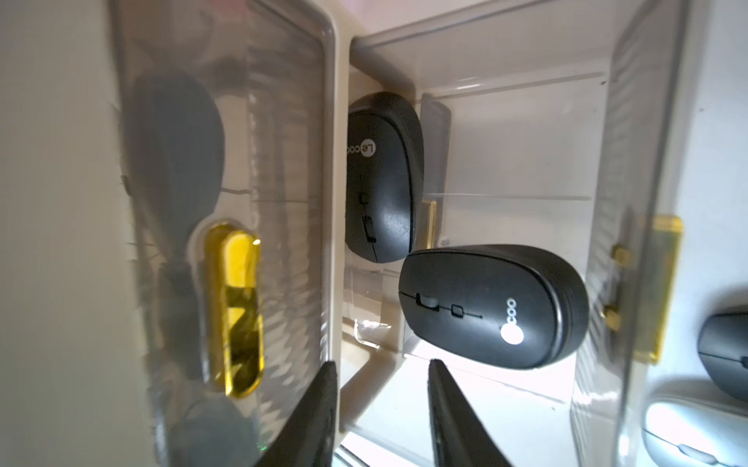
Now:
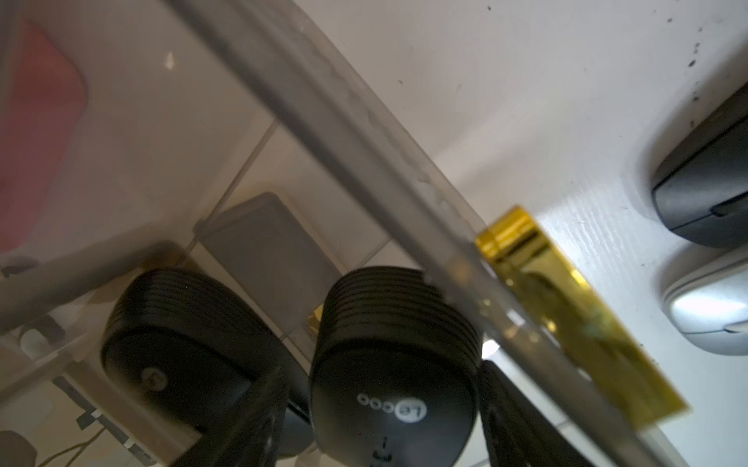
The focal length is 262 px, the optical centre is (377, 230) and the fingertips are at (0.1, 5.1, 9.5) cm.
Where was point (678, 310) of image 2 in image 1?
[651, 410]
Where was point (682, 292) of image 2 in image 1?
[669, 400]
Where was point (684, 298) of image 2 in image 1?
[665, 405]
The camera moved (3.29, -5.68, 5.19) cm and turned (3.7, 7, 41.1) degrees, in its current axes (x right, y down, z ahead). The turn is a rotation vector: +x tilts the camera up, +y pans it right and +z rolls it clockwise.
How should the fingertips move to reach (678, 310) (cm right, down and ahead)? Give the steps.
Match in image 1: (651, 410)
Lens distortion: small, but non-square pixels can throw off triangulation
Depth ≈ 15.0 cm
Right of the camera ≈ 17.3 cm
Down from the camera ≈ 4.3 cm
From the fingertips = (right, down, depth) - fingertips = (17.3, 4.3, 15.0) - (0.1, 5.1, 9.5) = (17.2, -0.8, 5.5) cm
Would the fingertips close on that exact spot? no
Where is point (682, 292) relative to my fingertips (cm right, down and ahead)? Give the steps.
Match in image 1: (669, 400)
Lens distortion: small
Without the rotation = (669, 400) rotated by (-3.7, -7, -41.1) degrees = (649, 198)
Disparity in y = 198 - 292 = -94 px
Pixels from centre = 198 - 230 = -32 px
Depth = (focal length × move down - pixels from centre × move ahead) / disparity = (262 × (-5.68) - (-32) × 5.19) / (-94) = (-1488.16 - (-166.08)) / (-94) = -1322.08 / (-94) = 14.1 cm
Right of the camera ≈ 16.4 cm
Down from the camera ≈ 3.1 cm
From the fingertips = (right, down, depth) - fingertips = (16.4, 3.1, 14.1) - (0.1, 5.1, 9.5) = (16.3, -2.0, 4.6) cm
Would the fingertips close on that exact spot? no
